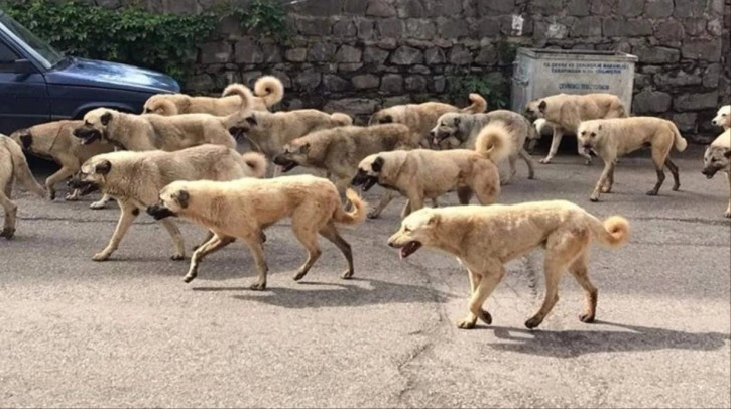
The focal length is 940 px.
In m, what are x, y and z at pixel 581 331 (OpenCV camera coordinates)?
(1.60, 0.94, 6.97)

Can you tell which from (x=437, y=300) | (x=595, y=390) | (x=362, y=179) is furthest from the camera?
(x=362, y=179)

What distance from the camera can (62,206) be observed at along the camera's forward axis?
33.6 feet

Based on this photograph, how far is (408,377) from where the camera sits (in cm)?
609

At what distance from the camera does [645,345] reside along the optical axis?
265 inches

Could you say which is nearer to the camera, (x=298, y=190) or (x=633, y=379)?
(x=633, y=379)

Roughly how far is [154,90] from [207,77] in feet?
9.46

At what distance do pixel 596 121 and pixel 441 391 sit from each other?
659cm

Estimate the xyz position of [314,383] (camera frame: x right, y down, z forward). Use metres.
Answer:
(-0.33, 1.13, 5.96)

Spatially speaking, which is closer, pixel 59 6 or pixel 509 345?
pixel 509 345

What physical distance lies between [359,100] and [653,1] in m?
4.90

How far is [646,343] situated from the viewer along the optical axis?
678 centimetres

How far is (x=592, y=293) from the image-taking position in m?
7.11

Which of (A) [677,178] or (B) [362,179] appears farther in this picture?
(A) [677,178]

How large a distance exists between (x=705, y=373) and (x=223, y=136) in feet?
18.7

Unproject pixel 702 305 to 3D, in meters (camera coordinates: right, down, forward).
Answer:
(2.73, 0.82, 7.63)

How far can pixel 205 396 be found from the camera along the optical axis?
575cm

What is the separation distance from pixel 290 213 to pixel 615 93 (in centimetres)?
772

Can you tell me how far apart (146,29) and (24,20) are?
1653mm

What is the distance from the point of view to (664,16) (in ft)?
48.8

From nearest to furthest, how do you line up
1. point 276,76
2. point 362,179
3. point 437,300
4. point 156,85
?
point 437,300 → point 362,179 → point 156,85 → point 276,76

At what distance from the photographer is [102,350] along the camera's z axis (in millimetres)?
6363

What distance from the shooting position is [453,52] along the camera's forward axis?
1473cm
